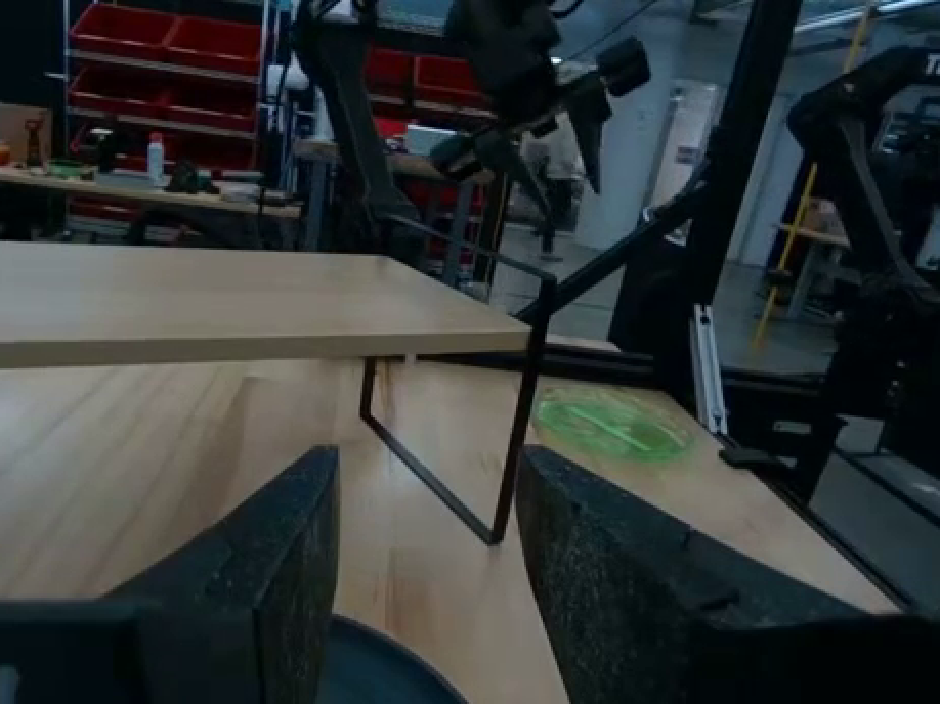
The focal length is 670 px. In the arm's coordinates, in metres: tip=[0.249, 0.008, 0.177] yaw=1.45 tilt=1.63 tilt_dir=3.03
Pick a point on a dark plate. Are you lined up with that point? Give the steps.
Dark plate: pixel (396, 684)
Where the gripper would land if lowered straight down: below the image
Gap right in the image ≈ 0.018 m
Gap up in the image ≈ 0.126 m
Image right, in the arm's axes = (cos(yaw), sin(yaw)) = (cos(1.45), sin(1.45)) = (0.121, 0.993)
Image up, in the arm's axes = (-sin(yaw), cos(yaw)) = (-0.993, 0.121)
Move = gap right * image right + gap up * image up = 0.018 * (0.121, 0.993) + 0.126 * (-0.993, 0.121) = (-0.123, 0.033) m
Target = tip + move = (0.249, 0.008) + (-0.123, 0.033) = (0.126, 0.041) m
Length of the move = sqrt((-0.123)^2 + 0.033^2) = 0.127 m
Lined up (within 0.02 m)? 0.127 >= 0.02, so no
